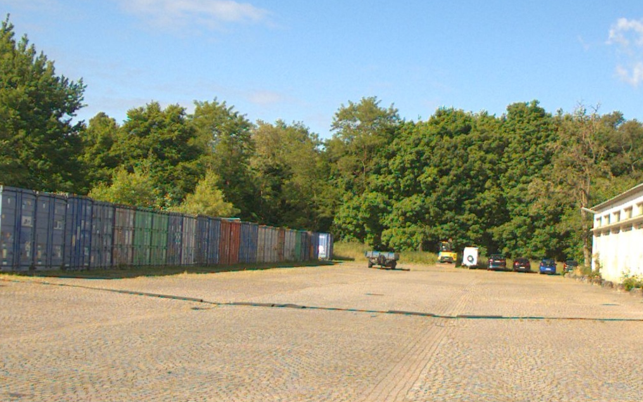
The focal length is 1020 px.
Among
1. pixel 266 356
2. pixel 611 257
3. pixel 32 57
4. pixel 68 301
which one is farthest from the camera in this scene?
pixel 32 57

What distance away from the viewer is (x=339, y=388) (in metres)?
11.3

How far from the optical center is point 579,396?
1129 centimetres

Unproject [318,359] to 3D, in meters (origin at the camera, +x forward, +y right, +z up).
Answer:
(13.85, -0.03, -2.05)

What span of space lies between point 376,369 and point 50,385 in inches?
181

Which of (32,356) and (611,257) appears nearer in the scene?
(32,356)

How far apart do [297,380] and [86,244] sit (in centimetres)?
2790

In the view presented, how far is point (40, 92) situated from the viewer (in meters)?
75.3

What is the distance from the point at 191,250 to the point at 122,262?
10465mm

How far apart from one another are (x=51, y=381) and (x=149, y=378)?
1.08 m

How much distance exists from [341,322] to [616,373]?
8651mm

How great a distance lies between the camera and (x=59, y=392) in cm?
961

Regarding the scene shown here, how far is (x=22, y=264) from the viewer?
32984 mm

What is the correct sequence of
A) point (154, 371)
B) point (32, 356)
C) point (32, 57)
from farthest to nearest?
point (32, 57) → point (32, 356) → point (154, 371)

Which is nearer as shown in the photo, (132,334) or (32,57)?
(132,334)

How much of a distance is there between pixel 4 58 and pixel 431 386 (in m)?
70.9

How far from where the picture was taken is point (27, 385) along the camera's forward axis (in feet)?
32.5

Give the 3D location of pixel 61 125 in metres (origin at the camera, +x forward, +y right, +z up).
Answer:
(77.18, -19.30, 5.31)

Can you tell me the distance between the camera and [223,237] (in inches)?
2334

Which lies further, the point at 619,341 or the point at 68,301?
the point at 68,301

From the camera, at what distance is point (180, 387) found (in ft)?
34.2

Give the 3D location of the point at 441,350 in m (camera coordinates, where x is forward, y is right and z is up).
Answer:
(16.52, 1.96, -2.32)

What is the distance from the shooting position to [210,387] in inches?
410
